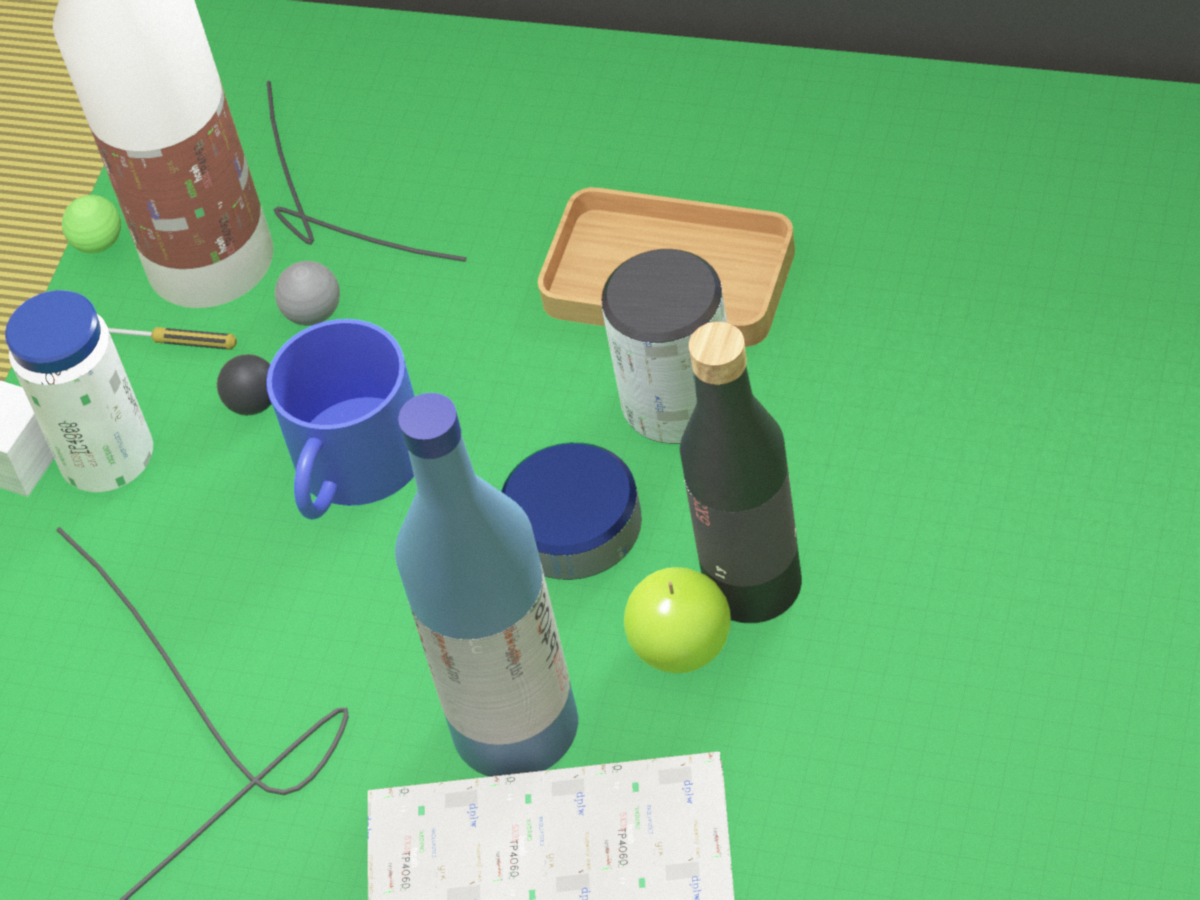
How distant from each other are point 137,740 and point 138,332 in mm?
315

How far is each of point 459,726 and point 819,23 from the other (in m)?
0.629

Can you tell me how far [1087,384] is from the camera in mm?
1850

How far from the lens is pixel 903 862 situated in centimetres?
166.5

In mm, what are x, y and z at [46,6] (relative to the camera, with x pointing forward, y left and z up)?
(3074, 575, 461)

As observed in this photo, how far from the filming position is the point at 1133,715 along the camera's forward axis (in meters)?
1.703

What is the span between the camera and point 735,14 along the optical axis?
2.078 meters

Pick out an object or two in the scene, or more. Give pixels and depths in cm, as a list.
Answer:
- mug [338, 392]: 190.4 cm
- tray [665, 222]: 197.1 cm

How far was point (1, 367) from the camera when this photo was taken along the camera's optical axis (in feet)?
9.129

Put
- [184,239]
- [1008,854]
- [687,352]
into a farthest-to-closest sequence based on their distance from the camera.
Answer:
[184,239] → [687,352] → [1008,854]

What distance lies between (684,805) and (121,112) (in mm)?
556

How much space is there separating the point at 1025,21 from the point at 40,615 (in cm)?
76.9

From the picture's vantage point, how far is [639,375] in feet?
5.936

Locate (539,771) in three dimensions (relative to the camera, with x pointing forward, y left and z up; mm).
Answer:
(1728, 35, -188)

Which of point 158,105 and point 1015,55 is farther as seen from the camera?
point 1015,55

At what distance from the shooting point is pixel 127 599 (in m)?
1.840

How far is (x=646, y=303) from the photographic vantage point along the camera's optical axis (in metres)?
1.791

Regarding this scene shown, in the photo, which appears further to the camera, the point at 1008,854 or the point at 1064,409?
the point at 1064,409
